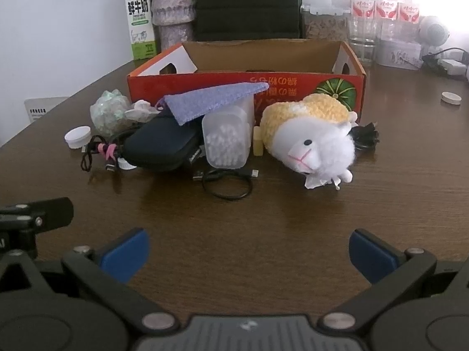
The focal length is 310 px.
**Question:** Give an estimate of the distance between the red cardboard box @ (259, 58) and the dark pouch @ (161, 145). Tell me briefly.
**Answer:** approx 37.5 centimeters

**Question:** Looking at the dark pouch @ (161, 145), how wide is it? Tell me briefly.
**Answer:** The dark pouch @ (161, 145): about 7.3 centimeters.

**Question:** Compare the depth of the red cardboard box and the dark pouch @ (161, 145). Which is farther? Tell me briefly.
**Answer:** The red cardboard box sits farther back.

